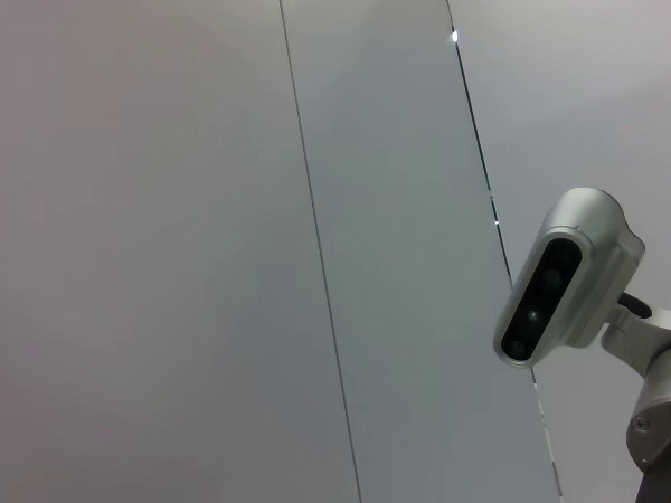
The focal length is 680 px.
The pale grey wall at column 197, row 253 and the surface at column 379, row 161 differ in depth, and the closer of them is the pale grey wall at column 197, row 253.
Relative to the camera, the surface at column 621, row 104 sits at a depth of 886 mm.
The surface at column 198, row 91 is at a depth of 647 mm.
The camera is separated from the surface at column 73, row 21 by 564 mm.
